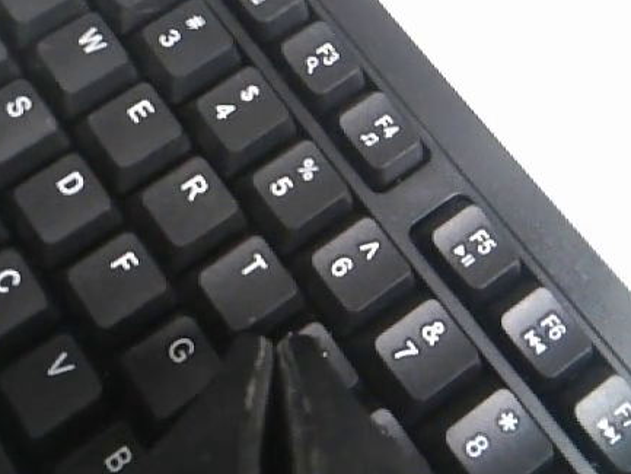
Query: Measure the straight-line distance from the spot at pixel [376, 155] to the spot at pixel [303, 473]. Give it in centimeters. Digits only.
Result: 7.4
Query: Between the spot at pixel [612, 153] and the spot at pixel [303, 473], which is nearer the lens?
Result: spot at pixel [303, 473]
Query: How far does the camera sit from the spot at pixel [3, 307] in centimeters? Digits only.
Result: 12.4
Query: Work out how far the spot at pixel [309, 400] is from the spot at pixel [612, 153]. Give it in centimeters. Digits only.
Result: 10.6
Query: what depth is the spot at pixel [365, 378] at
Give it in centimeters. Digits only.
Result: 12.8
Query: In three-dimensional space, how far apart are the spot at pixel [3, 307] and the spot at pixel [324, 337] in centimeters? Digits only.
Result: 5.7
Query: So how far away from us is the spot at pixel [324, 337] in this picture in centimeters? Digits only.
Result: 12.7
Query: distance camera the spot at pixel [376, 155]
Give it in centimeters. Digits only.
Result: 13.6
